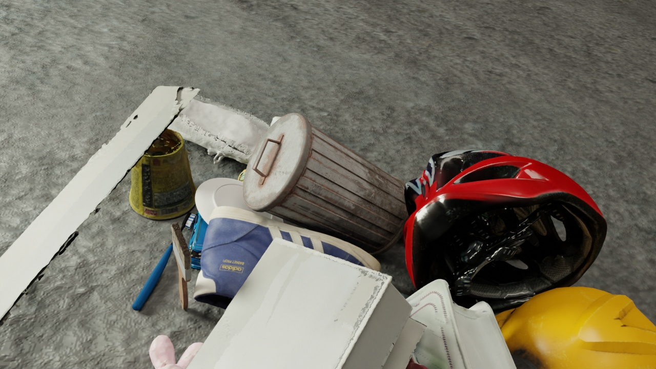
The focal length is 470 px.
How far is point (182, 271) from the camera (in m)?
0.518
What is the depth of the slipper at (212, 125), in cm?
79.8
